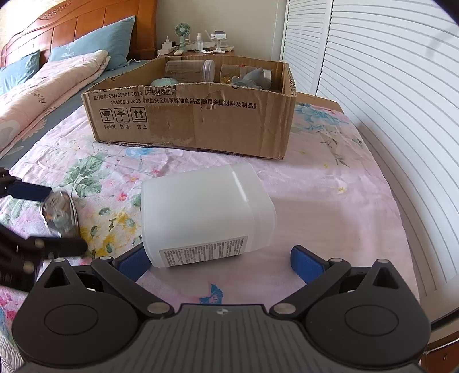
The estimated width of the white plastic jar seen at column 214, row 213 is 8.2 cm.
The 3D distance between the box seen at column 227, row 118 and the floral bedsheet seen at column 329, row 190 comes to 12.4 cm.
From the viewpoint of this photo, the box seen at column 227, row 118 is 19.9 cm away.
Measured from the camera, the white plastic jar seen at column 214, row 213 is 12.7 cm away.
